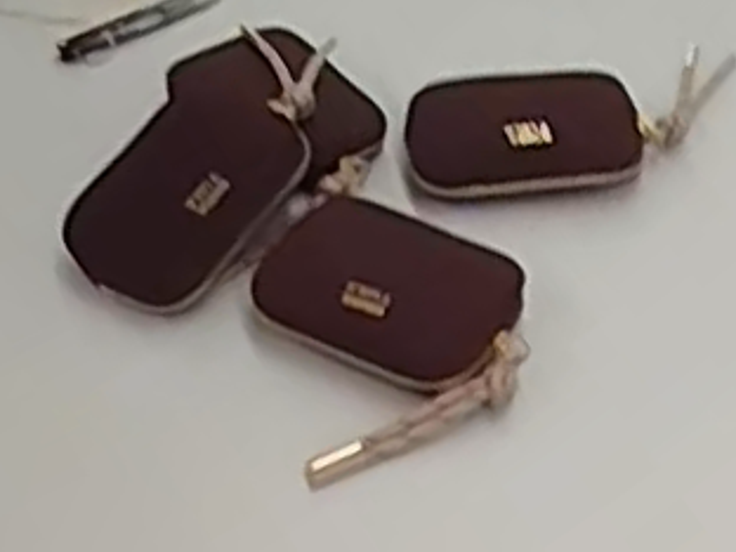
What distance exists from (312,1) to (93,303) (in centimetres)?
27.0

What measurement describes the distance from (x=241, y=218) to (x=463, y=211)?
10.9 cm

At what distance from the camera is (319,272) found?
622mm

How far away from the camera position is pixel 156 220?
0.645 m

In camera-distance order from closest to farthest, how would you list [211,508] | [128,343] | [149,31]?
1. [211,508]
2. [128,343]
3. [149,31]

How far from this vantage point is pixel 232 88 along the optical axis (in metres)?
0.698

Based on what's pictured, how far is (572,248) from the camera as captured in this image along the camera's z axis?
0.644m

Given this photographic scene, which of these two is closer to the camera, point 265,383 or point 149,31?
point 265,383

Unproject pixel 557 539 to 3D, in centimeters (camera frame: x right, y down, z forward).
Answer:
(7.2, 9.9, 51.6)

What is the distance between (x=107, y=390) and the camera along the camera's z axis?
0.604m

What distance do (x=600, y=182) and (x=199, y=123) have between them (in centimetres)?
20.0

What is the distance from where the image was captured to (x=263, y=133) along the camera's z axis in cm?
66.8

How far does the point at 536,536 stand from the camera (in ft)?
1.729

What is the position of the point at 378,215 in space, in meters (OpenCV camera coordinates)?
(0.005, -0.028, 0.646)

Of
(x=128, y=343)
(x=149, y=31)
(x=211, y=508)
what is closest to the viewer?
(x=211, y=508)

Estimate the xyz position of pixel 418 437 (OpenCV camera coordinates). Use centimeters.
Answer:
(2.1, 6.8, 57.8)

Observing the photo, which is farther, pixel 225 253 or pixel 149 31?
pixel 149 31

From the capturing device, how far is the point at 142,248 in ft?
2.098

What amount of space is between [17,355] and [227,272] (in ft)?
0.338

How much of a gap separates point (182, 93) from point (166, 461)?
0.208 metres

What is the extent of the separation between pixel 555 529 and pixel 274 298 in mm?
177

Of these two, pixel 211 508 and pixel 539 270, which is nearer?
pixel 211 508

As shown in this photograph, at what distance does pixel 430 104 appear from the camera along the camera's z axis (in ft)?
2.359
